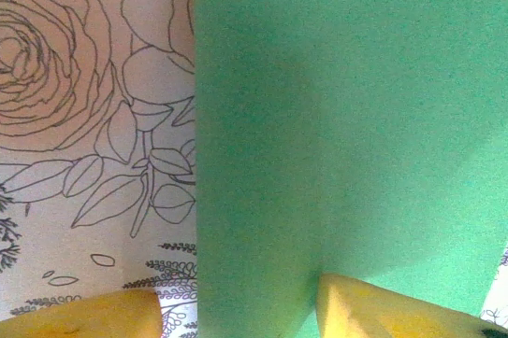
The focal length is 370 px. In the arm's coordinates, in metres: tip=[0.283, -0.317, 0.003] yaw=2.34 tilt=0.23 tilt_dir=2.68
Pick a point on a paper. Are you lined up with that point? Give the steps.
Paper: at (352, 123)
Going straight down, the gripper lands at: (230, 294)
Gap right in the picture ≈ 0.026 m
Gap up in the picture ≈ 0.044 m
Picture right, in the arm's axes = (cos(yaw), sin(yaw)) = (cos(2.34), sin(2.34)) = (-0.696, 0.718)
Picture up, in the arm's axes = (-sin(yaw), cos(yaw)) = (-0.718, -0.696)
Move = gap right × picture right + gap up × picture up = 0.026 × (-0.696, 0.718) + 0.044 × (-0.718, -0.696) = (-0.050, -0.012) m
New position = tip + move = (0.283, -0.317) + (-0.050, -0.012) = (0.233, -0.329) m
Length of the move = √((-0.050)² + (-0.012)²) = 0.051 m
Lined up (within 0.02 m)? 0.051 ≥ 0.02, so no
